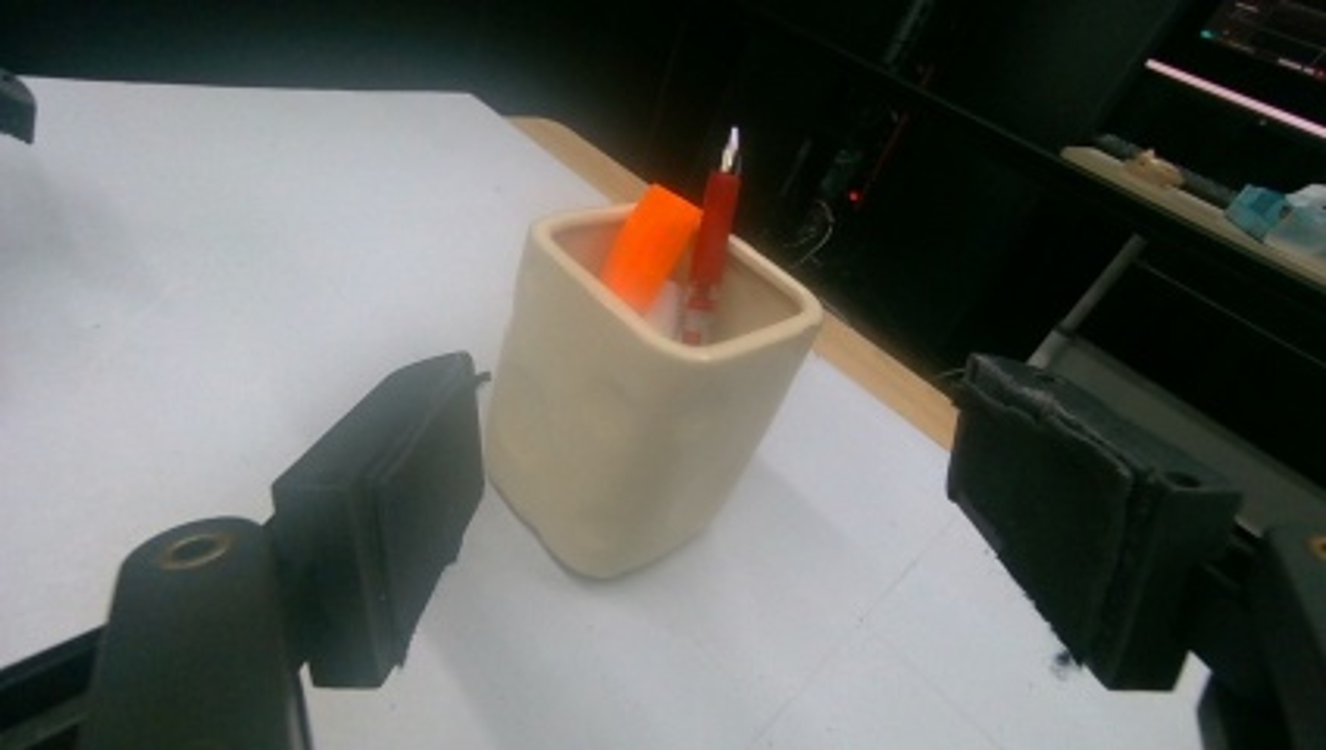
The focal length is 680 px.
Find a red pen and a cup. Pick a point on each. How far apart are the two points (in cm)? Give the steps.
Red pen: at (711, 235), depth ≈ 24.0 cm
Cup: at (652, 423), depth ≈ 19.3 cm
Difference in the image plane ≈ 6.6 cm
Depth difference = 24.0 - 19.3 = 4.7 cm
Total distance = √(difference in the image plane² + depth difference²) = √(6.6² + 4.7²) = 8.1 cm
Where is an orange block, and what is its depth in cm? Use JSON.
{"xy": [652, 242], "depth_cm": 22.9}
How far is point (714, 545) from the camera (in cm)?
27.7
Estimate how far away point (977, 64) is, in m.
1.62
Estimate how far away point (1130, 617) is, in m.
0.07
